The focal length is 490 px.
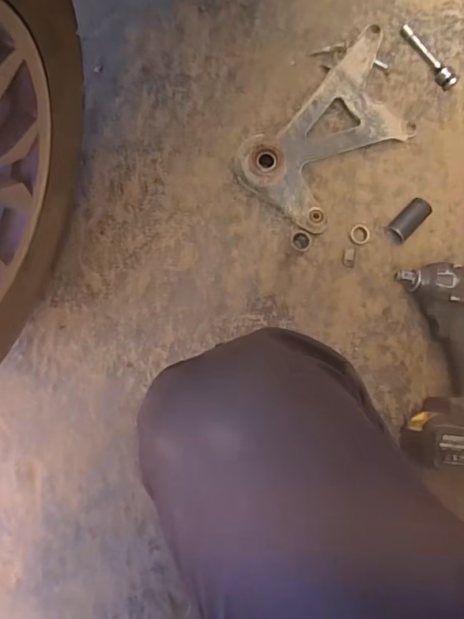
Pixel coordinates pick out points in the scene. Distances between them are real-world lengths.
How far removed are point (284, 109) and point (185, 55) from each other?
146 mm

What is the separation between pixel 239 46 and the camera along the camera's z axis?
0.65 meters

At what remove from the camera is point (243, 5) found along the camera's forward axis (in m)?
0.66

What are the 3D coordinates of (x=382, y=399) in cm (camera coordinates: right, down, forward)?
(19.0, 11.3, 62.0)

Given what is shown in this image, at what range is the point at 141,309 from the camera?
1.937 ft

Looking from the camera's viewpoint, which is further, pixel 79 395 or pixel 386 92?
pixel 386 92

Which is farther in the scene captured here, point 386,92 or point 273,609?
point 386,92

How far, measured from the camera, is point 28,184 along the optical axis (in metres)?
0.48

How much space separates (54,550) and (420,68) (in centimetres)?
77.3

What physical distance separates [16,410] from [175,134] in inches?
15.23

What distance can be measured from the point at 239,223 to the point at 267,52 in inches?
9.51

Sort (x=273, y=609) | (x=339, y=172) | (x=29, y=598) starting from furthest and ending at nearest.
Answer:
1. (x=339, y=172)
2. (x=29, y=598)
3. (x=273, y=609)

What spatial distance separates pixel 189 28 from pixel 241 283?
1.141ft

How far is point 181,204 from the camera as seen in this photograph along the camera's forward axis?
0.61 m

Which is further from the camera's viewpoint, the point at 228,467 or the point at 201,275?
the point at 201,275

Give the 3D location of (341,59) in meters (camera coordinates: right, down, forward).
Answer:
(0.145, -0.331, 0.650)

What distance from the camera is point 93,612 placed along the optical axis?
1.795 feet

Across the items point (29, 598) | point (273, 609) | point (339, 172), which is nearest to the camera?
point (273, 609)

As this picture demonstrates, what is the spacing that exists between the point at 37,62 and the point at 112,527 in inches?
18.97

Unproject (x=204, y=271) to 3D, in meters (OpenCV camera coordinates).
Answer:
(-0.034, -0.047, 0.606)

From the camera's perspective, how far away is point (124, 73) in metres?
0.62

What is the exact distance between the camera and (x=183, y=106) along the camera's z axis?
629 millimetres

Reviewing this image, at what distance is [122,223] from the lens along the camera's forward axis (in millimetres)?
597
